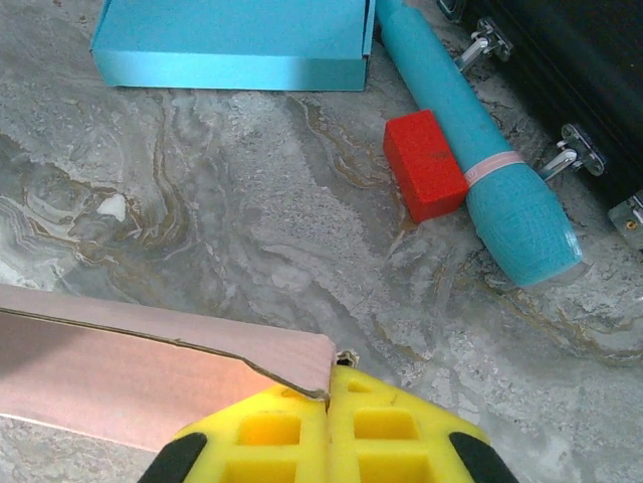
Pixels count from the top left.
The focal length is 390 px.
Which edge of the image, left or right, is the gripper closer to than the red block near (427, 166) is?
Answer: left
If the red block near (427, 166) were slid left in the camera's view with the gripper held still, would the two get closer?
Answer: yes
